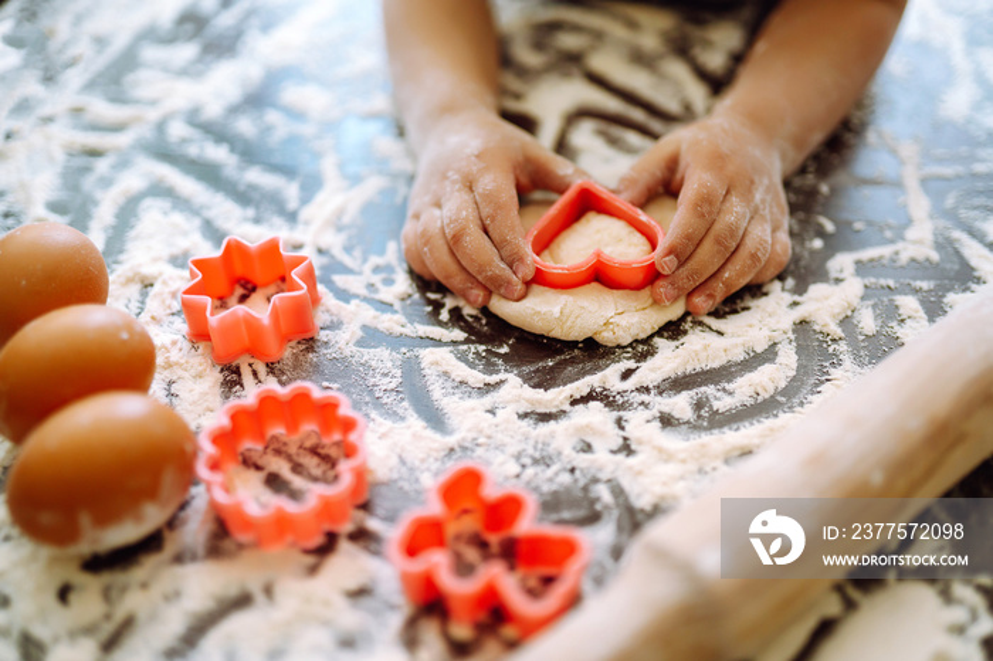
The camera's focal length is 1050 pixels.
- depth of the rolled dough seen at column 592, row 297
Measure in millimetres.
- 391 mm.
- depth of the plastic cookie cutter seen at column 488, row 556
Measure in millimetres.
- 328 mm.
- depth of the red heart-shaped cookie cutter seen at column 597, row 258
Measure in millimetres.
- 386 mm.
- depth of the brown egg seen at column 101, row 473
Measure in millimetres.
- 306 mm.
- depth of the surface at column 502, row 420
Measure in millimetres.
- 367 mm.
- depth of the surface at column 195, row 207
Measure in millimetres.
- 449 mm.
